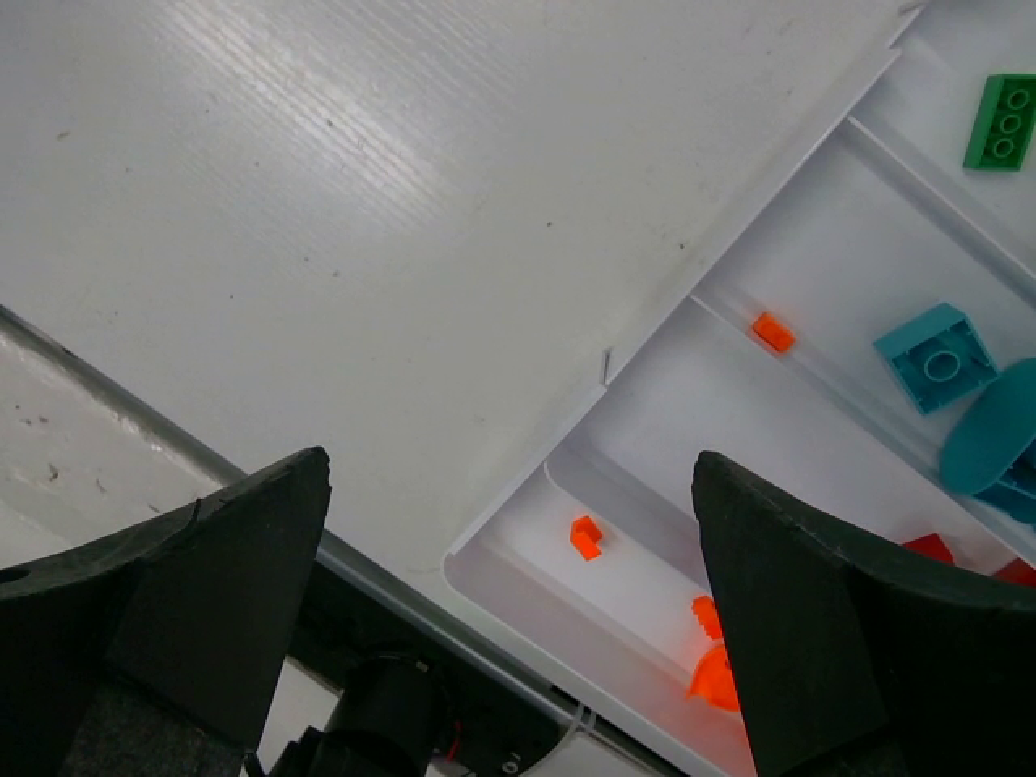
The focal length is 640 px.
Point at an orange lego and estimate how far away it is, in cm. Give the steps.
Pixel: (768, 327)
Edge pixels: (758, 317), (789, 348)
Apparent span = √((789 − 758)² + (348 − 317)²) = 44 px
Physical span ≈ 1.9 cm
Depth = focal length × physical span ÷ apparent span = 640 × 1.9 ÷ 44 = 27.6 cm
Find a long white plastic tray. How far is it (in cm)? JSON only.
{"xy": [883, 230], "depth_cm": 25.3}
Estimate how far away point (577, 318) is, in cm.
29.4
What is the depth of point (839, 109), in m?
0.219
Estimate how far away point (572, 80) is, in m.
0.255
